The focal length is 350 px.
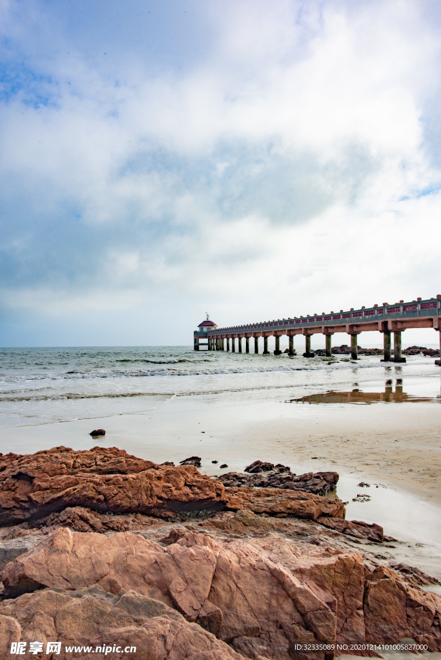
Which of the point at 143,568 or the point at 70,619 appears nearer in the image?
the point at 70,619

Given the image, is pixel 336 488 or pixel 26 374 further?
pixel 26 374

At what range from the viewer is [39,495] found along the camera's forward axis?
3.43 meters

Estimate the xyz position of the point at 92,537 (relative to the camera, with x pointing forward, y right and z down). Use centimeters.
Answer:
(246, -91, 147)

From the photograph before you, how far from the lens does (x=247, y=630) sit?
185 centimetres

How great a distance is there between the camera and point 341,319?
33844 mm

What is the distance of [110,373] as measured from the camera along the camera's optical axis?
25.0 m

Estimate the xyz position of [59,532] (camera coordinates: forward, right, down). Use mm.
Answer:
(2391, -1103, 1394)

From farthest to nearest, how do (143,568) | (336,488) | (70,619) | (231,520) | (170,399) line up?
(170,399)
(336,488)
(231,520)
(143,568)
(70,619)

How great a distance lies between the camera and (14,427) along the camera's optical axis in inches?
326

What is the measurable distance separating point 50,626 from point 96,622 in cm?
22

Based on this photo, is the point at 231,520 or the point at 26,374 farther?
the point at 26,374

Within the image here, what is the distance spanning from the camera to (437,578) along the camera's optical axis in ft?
8.16

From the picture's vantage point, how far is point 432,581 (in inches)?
95.9

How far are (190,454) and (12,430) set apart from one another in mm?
4820

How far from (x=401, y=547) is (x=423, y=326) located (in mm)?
26174

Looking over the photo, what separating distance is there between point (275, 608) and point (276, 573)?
6.5 inches

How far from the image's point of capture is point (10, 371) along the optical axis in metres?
29.5

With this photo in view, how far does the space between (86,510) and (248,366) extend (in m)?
27.3

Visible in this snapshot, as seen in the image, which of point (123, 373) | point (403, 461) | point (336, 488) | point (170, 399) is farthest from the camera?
point (123, 373)

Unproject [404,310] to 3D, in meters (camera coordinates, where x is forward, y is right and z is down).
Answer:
(26.66, 14.08, -1.46)

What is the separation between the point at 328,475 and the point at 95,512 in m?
2.71

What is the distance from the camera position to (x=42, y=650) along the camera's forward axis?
1590 mm
